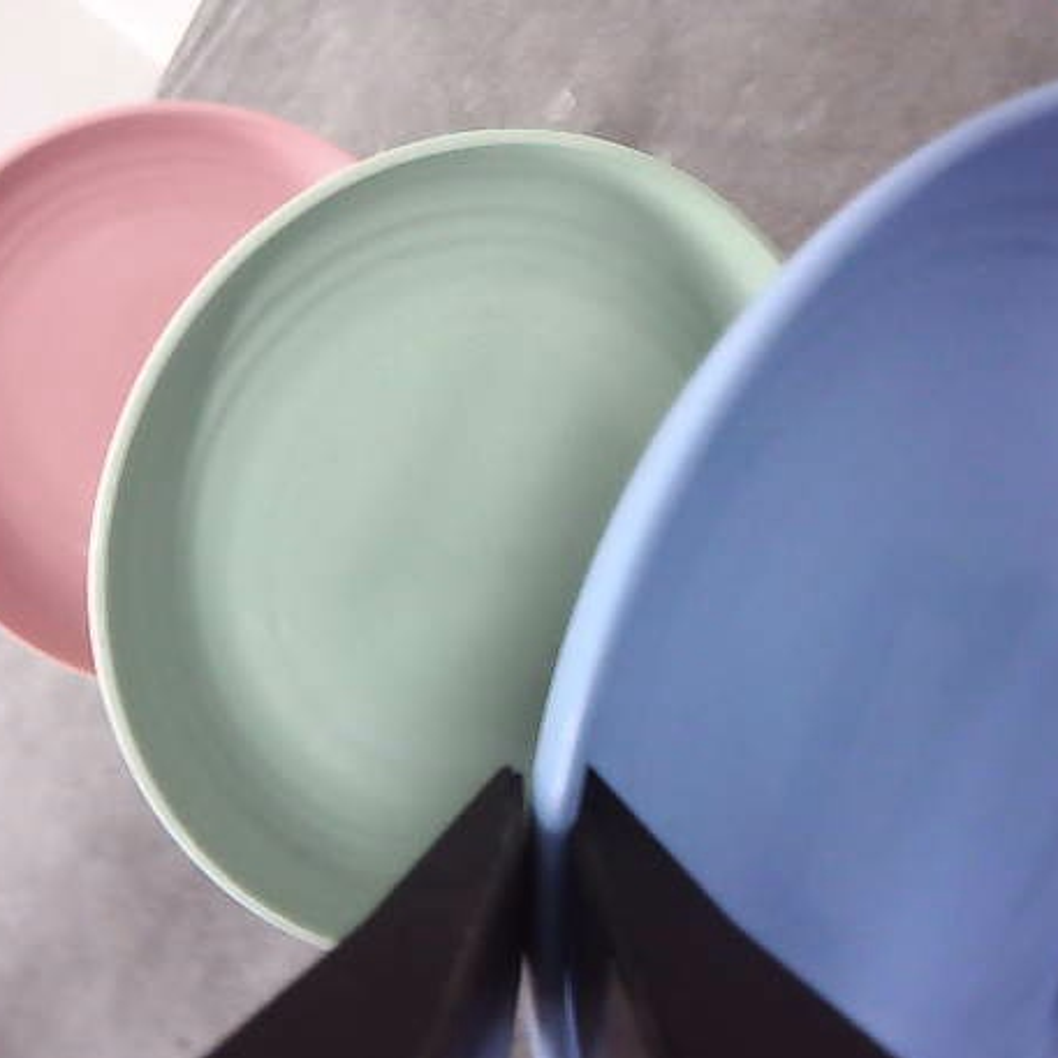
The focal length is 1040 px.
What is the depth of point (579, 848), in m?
0.102
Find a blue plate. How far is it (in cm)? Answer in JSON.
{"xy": [910, 660], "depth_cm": 15.8}
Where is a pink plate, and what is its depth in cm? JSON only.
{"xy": [47, 283], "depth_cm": 35.1}
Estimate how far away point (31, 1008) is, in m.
0.493
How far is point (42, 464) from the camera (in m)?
0.365
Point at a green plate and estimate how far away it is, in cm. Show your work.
Position in the image: (387, 427)
Endpoints: (192, 855), (550, 135)
Size in the image = √((550 - 192)² + (855 - 135)²) = 804 px
Real size ≈ 17.7 cm
Distance from the camera = focal length · real size / size in the image = 1040 · 17.7 / 804 = 22.9 cm
